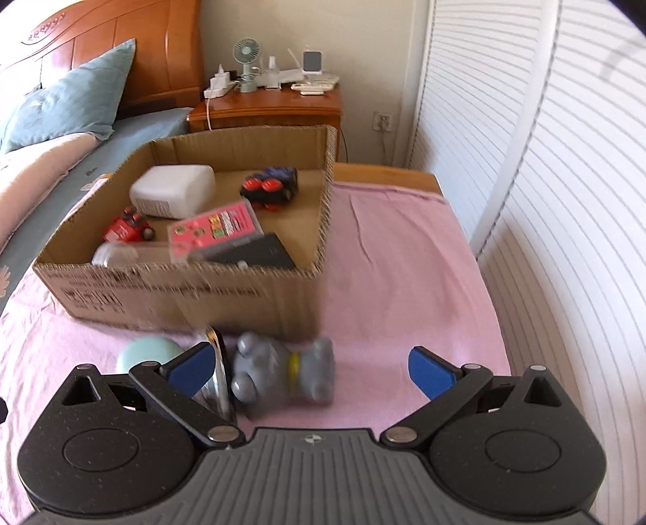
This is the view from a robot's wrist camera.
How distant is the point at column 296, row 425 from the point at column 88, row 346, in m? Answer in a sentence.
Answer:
The distance separating the point at column 88, row 346 and the point at column 296, row 425 is roughly 0.200 m.
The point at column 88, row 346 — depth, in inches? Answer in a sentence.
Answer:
The z-distance from the camera to the point at column 88, row 346 is 8.4 in.
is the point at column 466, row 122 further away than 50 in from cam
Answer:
no
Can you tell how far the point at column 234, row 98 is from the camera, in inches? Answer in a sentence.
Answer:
From the lens, the point at column 234, row 98 is about 33.4 in away.
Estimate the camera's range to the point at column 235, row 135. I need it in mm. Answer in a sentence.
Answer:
The depth of the point at column 235, row 135 is 336 mm.
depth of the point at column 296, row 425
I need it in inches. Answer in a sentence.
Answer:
The estimated depth of the point at column 296, row 425 from the camera is 7.2 in.
